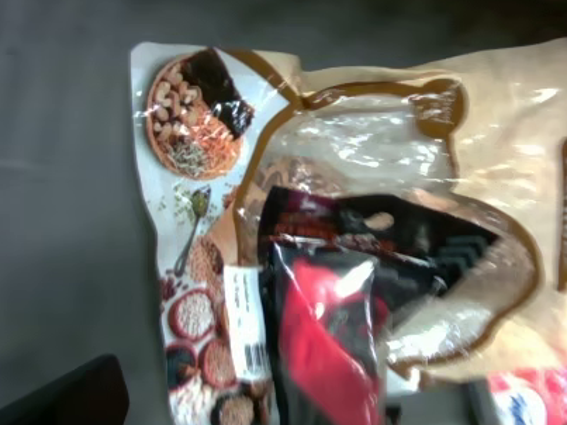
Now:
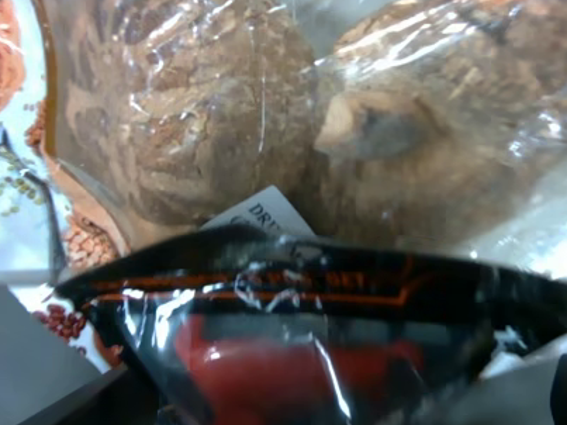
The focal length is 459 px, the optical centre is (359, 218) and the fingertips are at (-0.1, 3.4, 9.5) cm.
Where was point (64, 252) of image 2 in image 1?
[188, 254]
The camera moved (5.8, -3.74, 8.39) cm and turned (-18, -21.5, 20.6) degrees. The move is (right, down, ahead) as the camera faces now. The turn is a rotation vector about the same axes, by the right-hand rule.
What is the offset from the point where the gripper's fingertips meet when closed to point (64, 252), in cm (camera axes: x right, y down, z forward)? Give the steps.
In image 1: (188, 254)
Lens distortion: small
Without the rotation = (188, 254) rotated by (18, 21.5, -20.6) degrees = (361, 137)
Shift in x = 361 - 64 = 297 px
Pixels from centre = 361 - 359 = 2 px
Depth = (focal length · move right - pixels from centre · move ahead) / shift = (459 · 5.8 - 2 · 8.39) / 297 = (2662.2 - 16.78) / 297 = 2645.42 / 297 = 8.9 cm
Right of the camera = (x - centre x) · depth / focal length = (64 - 359) · 8.9 / 459 = -5.7 cm
Down from the camera = (y - centre y) · depth / focal length = (252 - 218) · 8.9 / 459 = 0.7 cm
Offset = (right, down, depth) - fingertips = (-5.7, 0.7, 8.9) - (-0.1, 3.4, 9.5) = (-5.6, -2.7, -0.6) cm
Between the fingers? no
